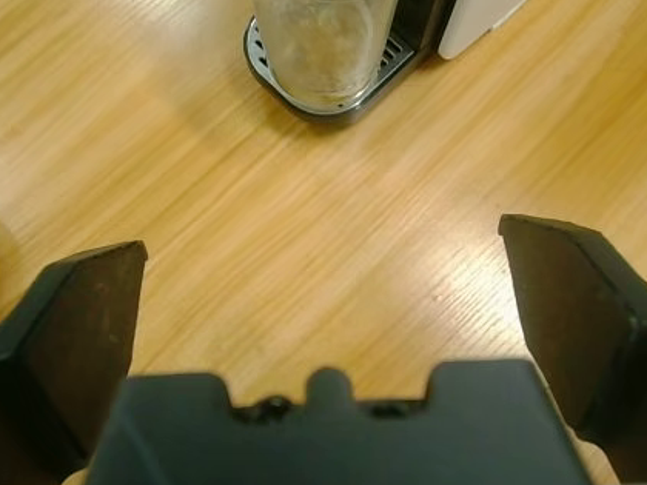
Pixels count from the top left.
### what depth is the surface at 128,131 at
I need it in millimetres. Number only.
283

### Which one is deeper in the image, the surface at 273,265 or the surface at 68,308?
surface at 273,265

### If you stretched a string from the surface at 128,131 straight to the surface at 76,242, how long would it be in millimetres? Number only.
74

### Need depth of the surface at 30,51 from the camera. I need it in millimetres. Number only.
296

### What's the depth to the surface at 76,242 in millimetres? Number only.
265

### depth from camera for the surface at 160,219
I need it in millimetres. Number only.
270

